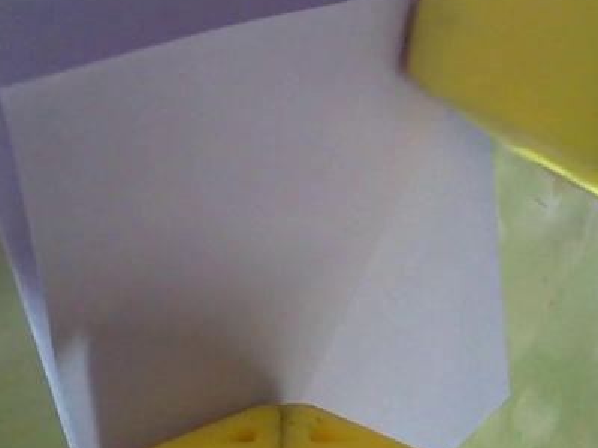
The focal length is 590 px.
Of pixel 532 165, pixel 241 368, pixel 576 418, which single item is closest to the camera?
pixel 241 368

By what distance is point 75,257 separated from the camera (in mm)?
67

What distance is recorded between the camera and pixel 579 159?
68 millimetres

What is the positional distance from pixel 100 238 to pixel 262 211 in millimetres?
24

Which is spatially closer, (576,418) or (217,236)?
(217,236)

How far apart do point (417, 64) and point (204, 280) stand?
0.145 feet

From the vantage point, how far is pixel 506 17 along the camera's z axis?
7.5 cm

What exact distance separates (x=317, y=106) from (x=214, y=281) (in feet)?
0.10

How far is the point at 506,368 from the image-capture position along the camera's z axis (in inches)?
5.61

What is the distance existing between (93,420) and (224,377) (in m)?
0.02

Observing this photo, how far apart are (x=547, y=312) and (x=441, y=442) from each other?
0.05 meters

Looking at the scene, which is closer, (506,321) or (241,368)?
(241,368)

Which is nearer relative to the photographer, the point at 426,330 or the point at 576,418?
the point at 426,330

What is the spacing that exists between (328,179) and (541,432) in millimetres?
113

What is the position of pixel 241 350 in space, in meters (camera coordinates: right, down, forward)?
(-0.008, 0.018, 0.085)

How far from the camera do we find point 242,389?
87mm

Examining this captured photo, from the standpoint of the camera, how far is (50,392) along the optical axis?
7.1 centimetres

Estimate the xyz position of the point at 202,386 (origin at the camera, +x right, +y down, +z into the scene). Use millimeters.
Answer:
(-14, 23, 82)

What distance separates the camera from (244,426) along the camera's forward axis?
82 millimetres

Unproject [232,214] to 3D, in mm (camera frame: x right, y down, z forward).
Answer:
(-9, -1, 81)

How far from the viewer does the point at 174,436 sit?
80 mm

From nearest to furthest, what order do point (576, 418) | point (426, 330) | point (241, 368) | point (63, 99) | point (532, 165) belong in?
point (63, 99)
point (241, 368)
point (426, 330)
point (532, 165)
point (576, 418)

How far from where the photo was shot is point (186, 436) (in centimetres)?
7.9
